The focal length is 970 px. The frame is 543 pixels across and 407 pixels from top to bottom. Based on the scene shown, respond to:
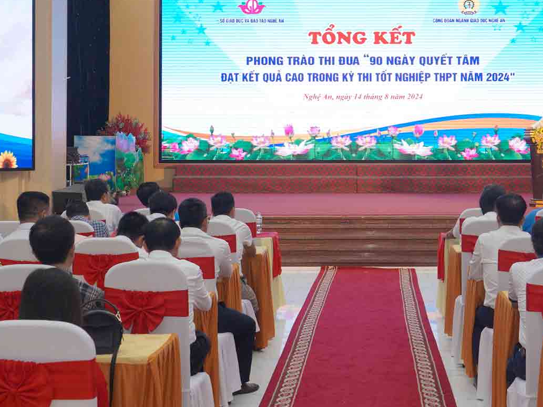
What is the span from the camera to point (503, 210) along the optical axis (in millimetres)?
4993

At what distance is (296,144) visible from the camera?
16132 millimetres

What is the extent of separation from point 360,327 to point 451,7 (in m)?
9.94

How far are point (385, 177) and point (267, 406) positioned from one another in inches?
440

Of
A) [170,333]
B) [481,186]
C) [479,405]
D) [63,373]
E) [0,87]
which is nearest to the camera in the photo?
[63,373]

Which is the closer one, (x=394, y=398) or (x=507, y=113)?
(x=394, y=398)

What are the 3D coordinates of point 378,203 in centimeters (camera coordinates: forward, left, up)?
(1358, -150, 0)

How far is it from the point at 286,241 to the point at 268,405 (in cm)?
627

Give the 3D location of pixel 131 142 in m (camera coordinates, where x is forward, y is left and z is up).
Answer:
(14.92, 2.09, 0.92)

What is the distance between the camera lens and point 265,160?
16227 mm

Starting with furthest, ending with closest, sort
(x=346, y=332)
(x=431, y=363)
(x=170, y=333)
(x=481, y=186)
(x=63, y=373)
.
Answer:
(x=481, y=186) > (x=346, y=332) > (x=431, y=363) > (x=170, y=333) > (x=63, y=373)

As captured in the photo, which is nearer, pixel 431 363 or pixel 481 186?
pixel 431 363

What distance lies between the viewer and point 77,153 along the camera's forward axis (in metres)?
13.8

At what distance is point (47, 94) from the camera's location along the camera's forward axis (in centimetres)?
1068

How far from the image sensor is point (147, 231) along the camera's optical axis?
176 inches

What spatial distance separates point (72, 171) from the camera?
13.3 meters

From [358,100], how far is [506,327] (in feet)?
39.0

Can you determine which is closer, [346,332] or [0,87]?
[346,332]

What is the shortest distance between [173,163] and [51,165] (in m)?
5.67

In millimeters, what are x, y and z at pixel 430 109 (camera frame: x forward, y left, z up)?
(15845, -2612, 1549)

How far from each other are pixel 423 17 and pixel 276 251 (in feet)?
30.4

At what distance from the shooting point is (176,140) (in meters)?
16.5

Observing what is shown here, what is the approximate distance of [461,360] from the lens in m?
5.84
